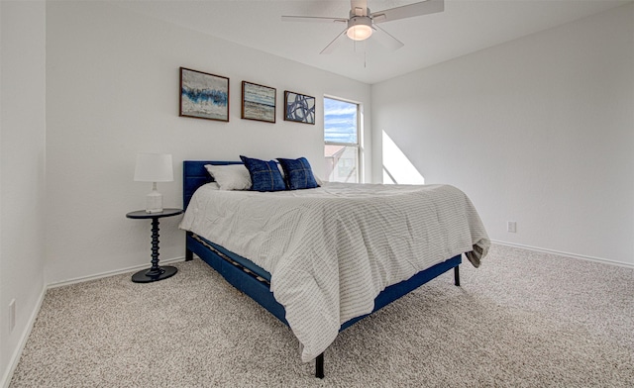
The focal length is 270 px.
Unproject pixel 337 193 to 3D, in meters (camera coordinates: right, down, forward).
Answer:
(0.17, 0.00, 2.30)

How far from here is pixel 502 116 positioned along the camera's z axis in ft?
11.0

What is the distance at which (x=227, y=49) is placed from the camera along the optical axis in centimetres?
315

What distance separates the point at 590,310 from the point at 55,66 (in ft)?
14.4

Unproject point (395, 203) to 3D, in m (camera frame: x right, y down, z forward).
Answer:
(0.46, 0.05, 1.57)

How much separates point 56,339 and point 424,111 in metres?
4.57

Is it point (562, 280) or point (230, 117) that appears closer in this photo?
point (562, 280)

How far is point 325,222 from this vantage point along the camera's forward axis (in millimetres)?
1223

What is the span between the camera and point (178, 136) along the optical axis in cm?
284

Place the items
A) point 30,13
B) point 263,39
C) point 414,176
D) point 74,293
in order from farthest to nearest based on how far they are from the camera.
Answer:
point 414,176
point 263,39
point 74,293
point 30,13

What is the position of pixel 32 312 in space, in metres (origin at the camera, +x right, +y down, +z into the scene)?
(-1.76, 0.73, 1.66)

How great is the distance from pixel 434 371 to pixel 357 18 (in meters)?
2.34

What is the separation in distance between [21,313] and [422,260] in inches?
88.4

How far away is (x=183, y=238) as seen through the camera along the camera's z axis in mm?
2900

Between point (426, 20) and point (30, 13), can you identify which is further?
point (426, 20)

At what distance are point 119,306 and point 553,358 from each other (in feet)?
8.56

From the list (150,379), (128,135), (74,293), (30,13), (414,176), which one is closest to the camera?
(150,379)

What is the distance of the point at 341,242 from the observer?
124 cm

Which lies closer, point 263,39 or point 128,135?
point 128,135

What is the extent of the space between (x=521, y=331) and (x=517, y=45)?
10.8 feet

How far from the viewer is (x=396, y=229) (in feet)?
4.90

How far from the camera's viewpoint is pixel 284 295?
3.76 ft

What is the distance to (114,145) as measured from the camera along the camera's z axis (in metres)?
2.48
